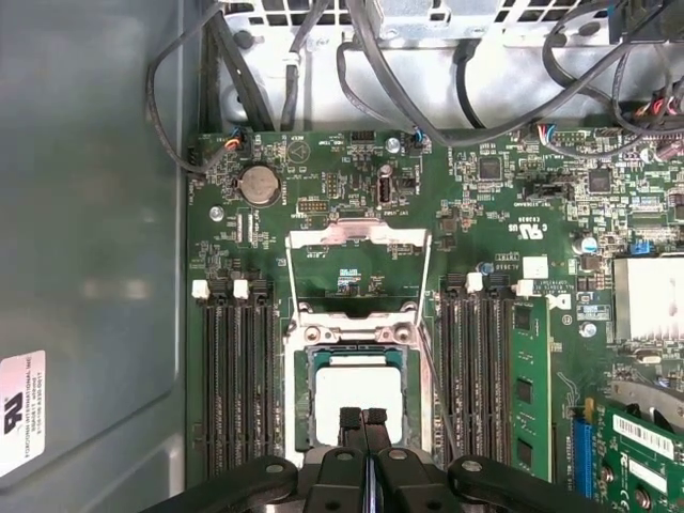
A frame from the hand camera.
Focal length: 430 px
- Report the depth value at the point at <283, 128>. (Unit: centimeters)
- 24.1 cm.
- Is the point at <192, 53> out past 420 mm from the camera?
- No.
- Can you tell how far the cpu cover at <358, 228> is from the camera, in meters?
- 0.220 m.
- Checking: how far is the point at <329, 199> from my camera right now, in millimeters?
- 226 mm.
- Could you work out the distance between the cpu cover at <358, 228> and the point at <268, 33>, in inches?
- 5.0 in.
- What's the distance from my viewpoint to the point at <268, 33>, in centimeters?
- 24.2 cm.
